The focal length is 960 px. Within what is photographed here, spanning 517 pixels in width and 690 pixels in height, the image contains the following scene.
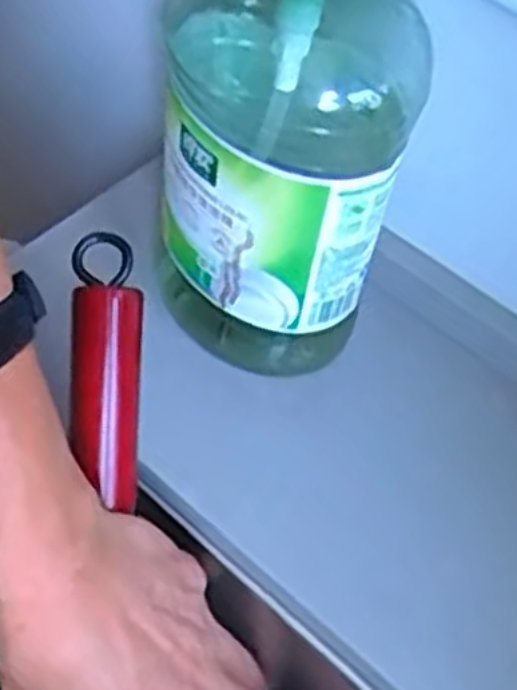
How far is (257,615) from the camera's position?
1.550 ft

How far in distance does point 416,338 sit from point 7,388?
0.813 feet

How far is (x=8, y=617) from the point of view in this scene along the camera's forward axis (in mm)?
371

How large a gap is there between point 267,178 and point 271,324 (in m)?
0.090

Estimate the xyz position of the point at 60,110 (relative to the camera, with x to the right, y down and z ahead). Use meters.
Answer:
(-0.133, -0.157, 0.638)

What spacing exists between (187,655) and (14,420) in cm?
13.5

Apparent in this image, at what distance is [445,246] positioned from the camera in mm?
586

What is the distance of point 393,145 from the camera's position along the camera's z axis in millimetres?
409

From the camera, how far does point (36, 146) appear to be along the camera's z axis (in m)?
0.664

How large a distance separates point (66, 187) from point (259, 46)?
294 millimetres

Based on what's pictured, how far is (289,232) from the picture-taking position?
407 mm

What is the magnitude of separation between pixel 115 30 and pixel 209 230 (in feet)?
0.679

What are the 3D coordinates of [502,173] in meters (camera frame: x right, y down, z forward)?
(0.127, -0.089, 0.506)

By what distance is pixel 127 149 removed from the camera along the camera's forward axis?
621 millimetres

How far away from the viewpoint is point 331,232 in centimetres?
40.6

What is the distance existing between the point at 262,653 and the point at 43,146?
1.230ft

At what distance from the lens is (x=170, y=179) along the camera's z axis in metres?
0.444

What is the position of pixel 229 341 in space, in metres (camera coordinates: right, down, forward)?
(-0.015, -0.002, 0.498)
